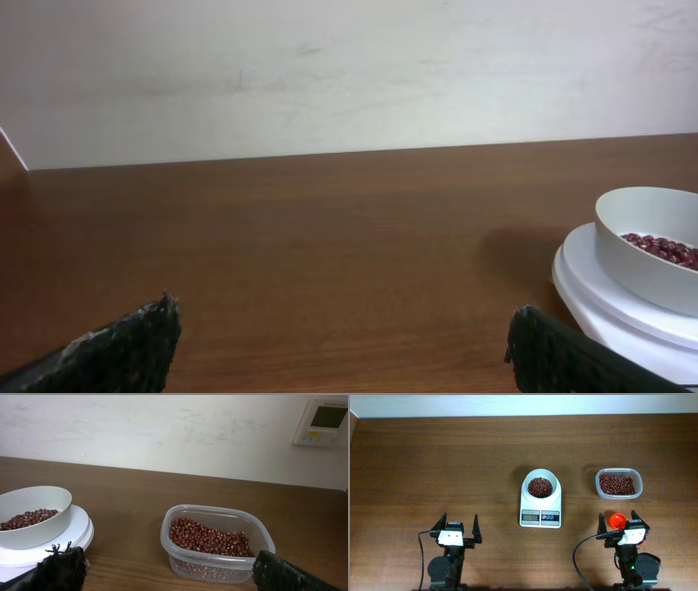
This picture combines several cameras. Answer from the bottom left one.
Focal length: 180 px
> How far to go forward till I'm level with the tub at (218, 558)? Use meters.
0.095 m
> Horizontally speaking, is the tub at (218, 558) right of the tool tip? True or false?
true
